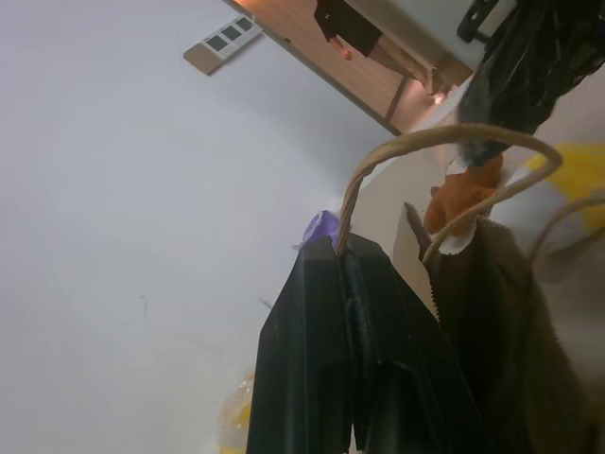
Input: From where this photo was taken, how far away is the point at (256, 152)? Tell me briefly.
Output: Looks like 38.3 inches.
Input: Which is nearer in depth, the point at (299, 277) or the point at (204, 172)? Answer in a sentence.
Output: It's the point at (299, 277).
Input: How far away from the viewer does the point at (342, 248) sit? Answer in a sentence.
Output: It's roughly 3.2 inches from the lens.
